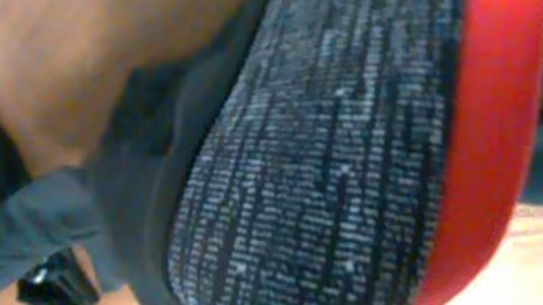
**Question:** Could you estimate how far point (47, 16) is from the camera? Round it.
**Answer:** 46 cm.

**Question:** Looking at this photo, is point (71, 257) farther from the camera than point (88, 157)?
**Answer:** Yes.

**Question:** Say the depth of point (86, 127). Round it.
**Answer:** 51 cm.

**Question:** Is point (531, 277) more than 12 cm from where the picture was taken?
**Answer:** Yes.

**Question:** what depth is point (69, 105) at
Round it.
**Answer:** 52 cm.

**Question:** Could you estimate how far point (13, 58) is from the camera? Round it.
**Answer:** 56 cm.

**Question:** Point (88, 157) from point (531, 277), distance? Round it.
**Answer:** 44 cm.

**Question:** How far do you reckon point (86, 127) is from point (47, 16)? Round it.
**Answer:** 11 cm.

